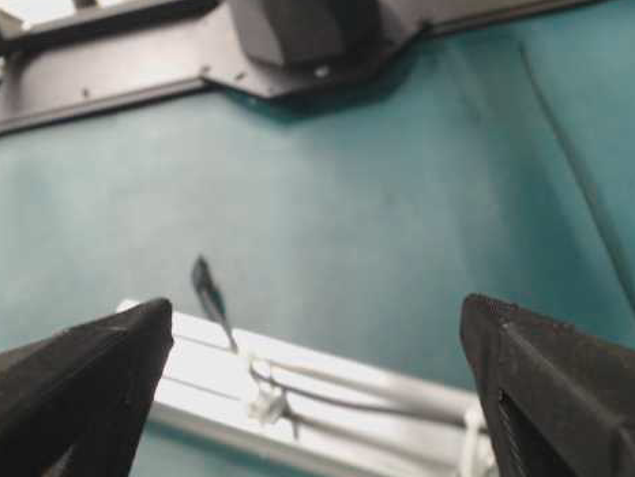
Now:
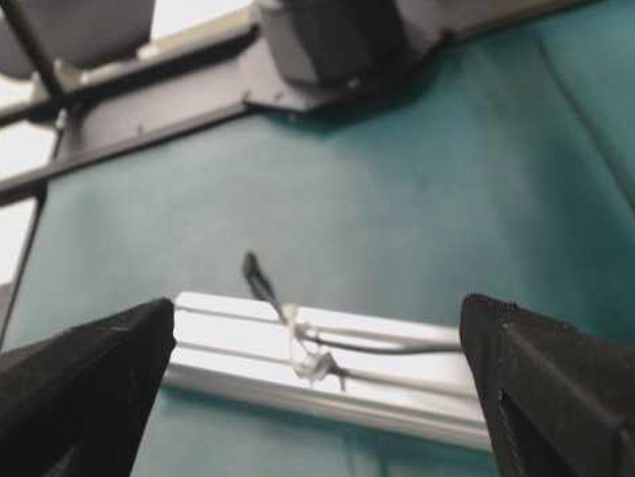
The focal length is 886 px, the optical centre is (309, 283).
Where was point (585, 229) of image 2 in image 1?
[557, 271]
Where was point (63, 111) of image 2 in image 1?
[1, 58]
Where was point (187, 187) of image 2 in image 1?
[135, 169]
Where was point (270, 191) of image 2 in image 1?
[225, 185]
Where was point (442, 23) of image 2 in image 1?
[420, 13]
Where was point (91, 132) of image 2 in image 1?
[32, 89]
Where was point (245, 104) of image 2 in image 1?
[203, 80]
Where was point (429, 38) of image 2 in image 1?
[406, 29]
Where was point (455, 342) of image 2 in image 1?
[418, 397]
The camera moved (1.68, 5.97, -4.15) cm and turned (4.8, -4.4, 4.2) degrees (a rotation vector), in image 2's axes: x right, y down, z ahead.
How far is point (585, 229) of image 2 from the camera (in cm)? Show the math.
Match in image 1: (557, 271)
Lens distortion: small
Without the rotation = (557, 271) rotated by (-4.8, 4.4, -4.2) degrees = (634, 325)
Disparity in y = 325 - 229 = 96 px
Pixels from centre = 325 - 283 = 42 px
Depth = (focal length × move down - pixels from centre × move ahead) / disparity = (886 × 5.97 - 42 × (-4.15)) / 96 = (5289.42 - (-174.3)) / 96 = 5463.72 / 96 = 56.9 cm
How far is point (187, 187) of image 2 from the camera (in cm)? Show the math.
Match in image 1: (135, 169)
Lens distortion: small
Without the rotation = (135, 169) rotated by (-4.8, 4.4, -4.2) degrees = (201, 255)
Disparity in y = 255 - 187 = 68 px
Pixels from centre = 255 - 283 = -28 px
Depth = (focal length × move down - pixels from centre × move ahead) / disparity = (886 × 5.97 - (-28) × (-4.15)) / 68 = (5289.42 - 116.2) / 68 = 5173.22 / 68 = 76.1 cm
